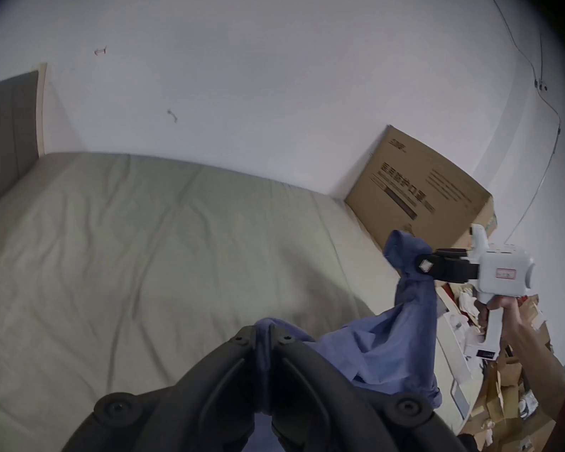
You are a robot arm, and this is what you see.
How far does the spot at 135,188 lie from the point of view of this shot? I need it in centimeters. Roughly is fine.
About 46 cm.
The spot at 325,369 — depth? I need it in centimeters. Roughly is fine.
Maybe 6 cm.
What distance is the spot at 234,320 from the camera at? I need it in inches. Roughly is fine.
I'd say 12 in.
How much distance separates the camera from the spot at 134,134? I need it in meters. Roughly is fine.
Its depth is about 0.56 m.
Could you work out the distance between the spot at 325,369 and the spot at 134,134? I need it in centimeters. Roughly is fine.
The distance is about 84 cm.
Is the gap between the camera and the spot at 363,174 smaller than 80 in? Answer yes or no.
yes
